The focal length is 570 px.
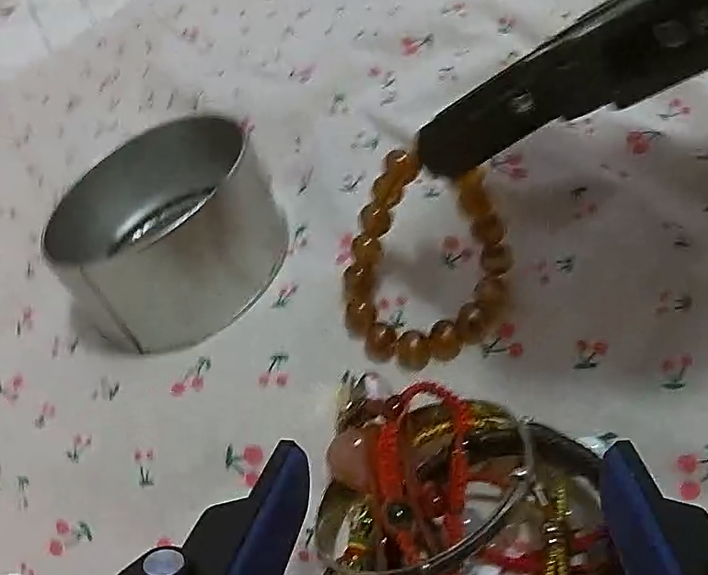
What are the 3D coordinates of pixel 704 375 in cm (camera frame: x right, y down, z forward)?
(10.5, 2.7, 14.7)

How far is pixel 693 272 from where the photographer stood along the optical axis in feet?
0.564

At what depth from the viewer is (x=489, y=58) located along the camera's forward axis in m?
0.282

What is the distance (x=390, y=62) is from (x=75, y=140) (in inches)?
8.78

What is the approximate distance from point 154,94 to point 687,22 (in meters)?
0.352

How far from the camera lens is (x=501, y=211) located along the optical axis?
220 millimetres

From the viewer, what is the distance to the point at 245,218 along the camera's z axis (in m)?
0.212

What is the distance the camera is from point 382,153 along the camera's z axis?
25.0cm

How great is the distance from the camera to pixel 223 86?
324 mm

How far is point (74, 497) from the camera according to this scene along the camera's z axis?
186 mm

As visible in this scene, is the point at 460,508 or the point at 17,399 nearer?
the point at 460,508

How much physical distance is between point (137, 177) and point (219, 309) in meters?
0.095

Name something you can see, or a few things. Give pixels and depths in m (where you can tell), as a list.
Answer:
- amber bead bracelet [426, 342]
- empty silver tin [169, 252]: 0.192 m

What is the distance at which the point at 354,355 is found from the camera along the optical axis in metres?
0.199

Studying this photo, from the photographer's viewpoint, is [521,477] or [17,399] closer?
[521,477]

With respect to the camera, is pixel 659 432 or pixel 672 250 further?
pixel 672 250

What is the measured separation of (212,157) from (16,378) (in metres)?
0.139

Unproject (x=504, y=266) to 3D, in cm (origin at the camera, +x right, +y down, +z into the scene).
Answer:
(5.5, -0.8, 20.3)
